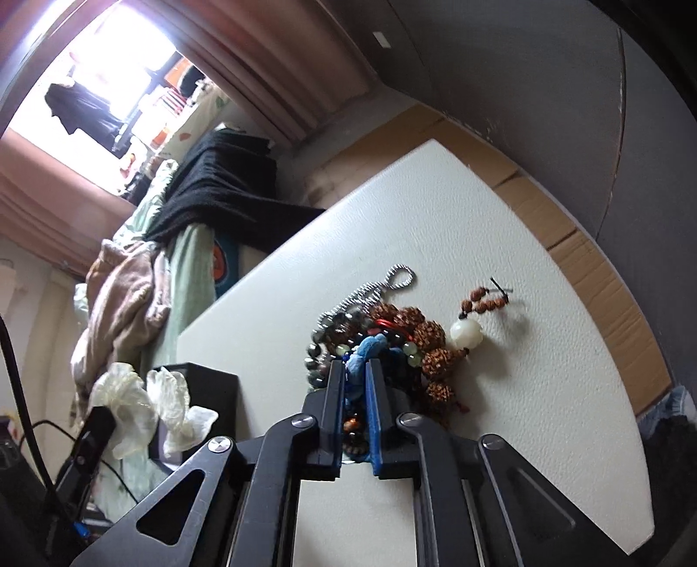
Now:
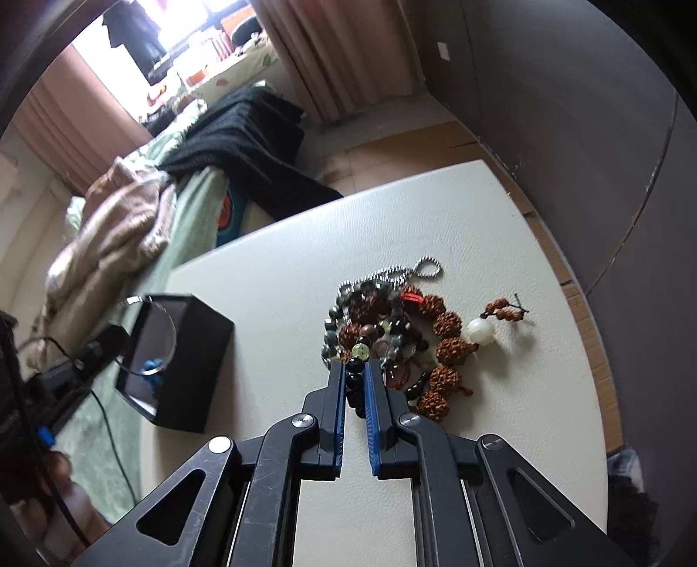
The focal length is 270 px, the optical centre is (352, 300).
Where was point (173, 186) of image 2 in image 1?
[162, 251]
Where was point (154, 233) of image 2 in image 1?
[155, 302]
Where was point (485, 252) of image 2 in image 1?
[456, 240]
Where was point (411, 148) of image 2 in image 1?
[383, 144]
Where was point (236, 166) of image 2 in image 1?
[216, 215]
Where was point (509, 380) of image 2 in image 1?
[510, 377]
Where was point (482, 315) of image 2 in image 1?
[461, 315]
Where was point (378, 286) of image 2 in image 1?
[349, 316]
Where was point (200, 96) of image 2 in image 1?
[168, 155]
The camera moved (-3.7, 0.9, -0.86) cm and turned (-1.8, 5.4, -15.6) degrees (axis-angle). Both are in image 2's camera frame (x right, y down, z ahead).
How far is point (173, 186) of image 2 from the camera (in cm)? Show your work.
Match in image 1: (162, 251)
Lens distortion: too large to triangulate
Depth ≈ 50.6 cm
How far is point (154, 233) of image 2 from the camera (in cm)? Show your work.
Match in image 1: (155, 302)
Lens distortion: too large to triangulate
Depth ≈ 40.5 cm
